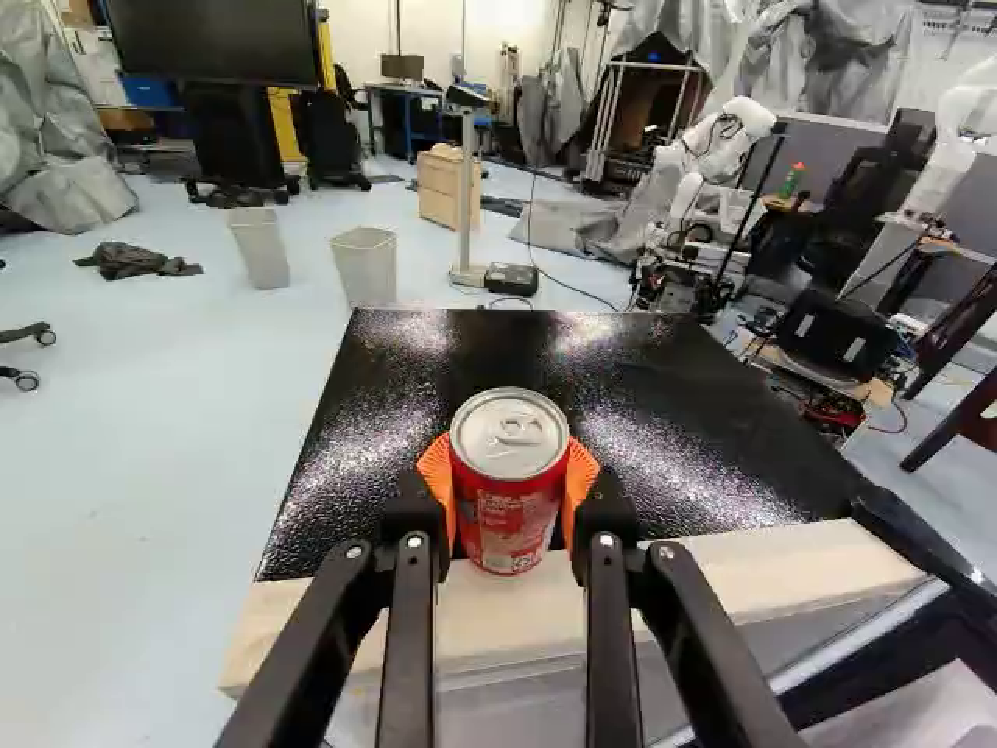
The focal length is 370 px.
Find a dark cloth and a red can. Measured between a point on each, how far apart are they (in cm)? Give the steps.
Dark cloth: pixel (119, 261), depth ≈ 207.9 cm
Red can: pixel (507, 432), depth ≈ 18.2 cm
Offset in the image plane ≈ 237.3 cm
Depth offset = 207.9 - 18.2 = 189.7 cm
Distance = sqrt(offset in the image plane^2 + depth offset^2) = sqrt(237.3^2 + 189.7^2) = 303.8 cm
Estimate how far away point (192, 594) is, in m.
0.884
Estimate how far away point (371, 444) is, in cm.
31.1
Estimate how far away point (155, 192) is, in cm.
350.6
